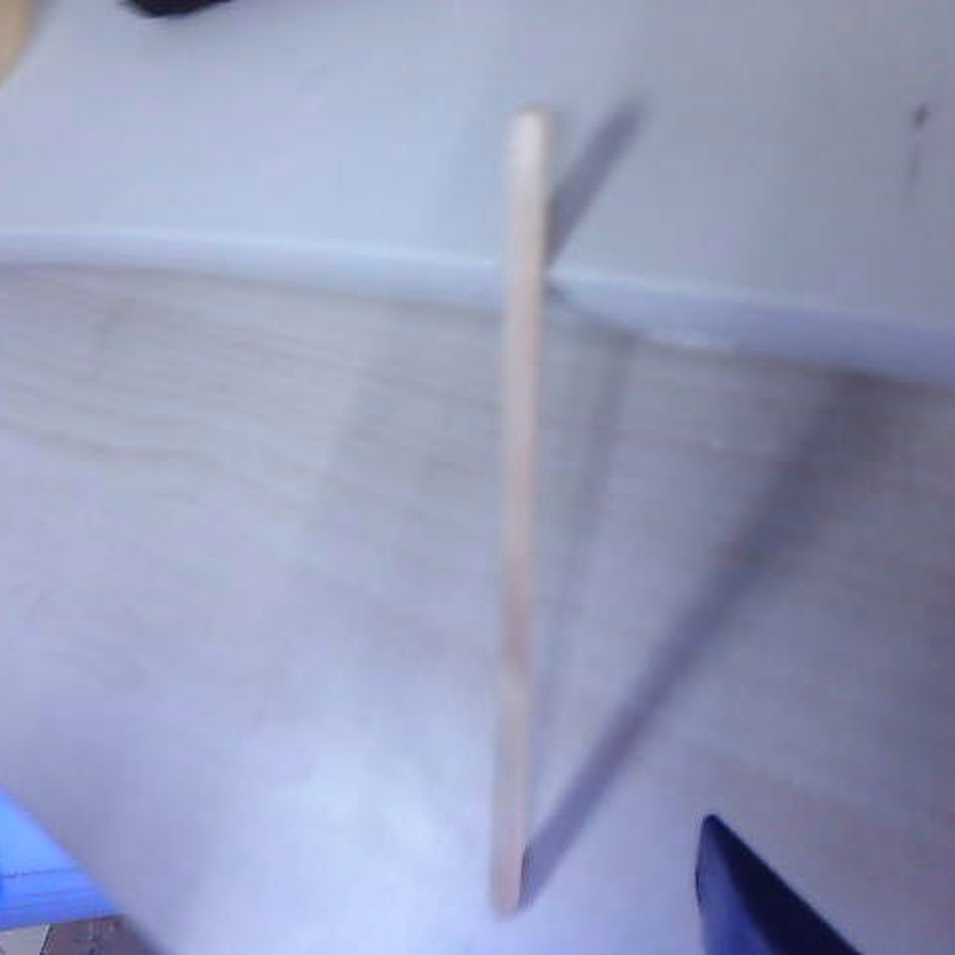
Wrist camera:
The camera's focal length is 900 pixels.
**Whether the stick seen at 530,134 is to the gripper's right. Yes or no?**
yes

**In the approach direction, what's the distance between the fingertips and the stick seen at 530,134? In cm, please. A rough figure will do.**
10

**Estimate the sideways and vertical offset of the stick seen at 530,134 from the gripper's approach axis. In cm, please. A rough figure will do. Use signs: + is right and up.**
2, 5

